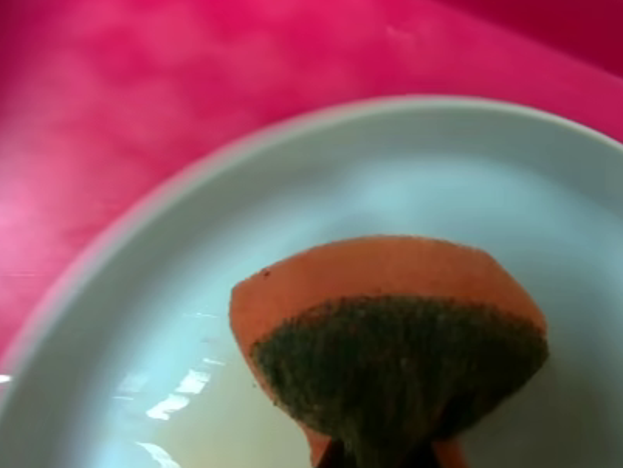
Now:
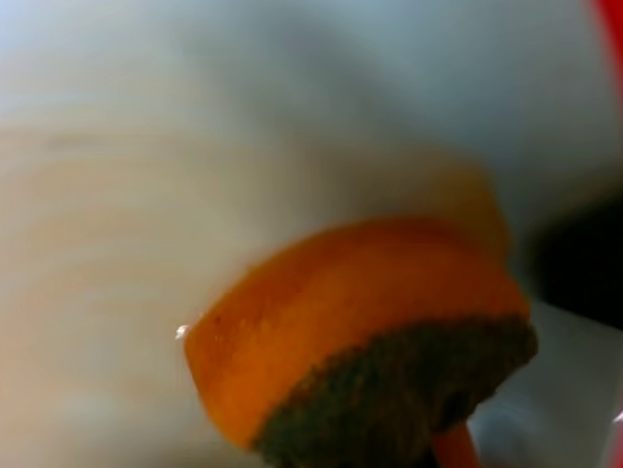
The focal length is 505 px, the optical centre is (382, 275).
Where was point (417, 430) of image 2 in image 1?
on the gripper
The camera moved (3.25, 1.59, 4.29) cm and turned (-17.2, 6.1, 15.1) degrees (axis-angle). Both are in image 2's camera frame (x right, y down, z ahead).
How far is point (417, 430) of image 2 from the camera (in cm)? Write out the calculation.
Same point in image 1: it moves with the camera, so can't triangulate
Depth by eye ~ 8.2 cm
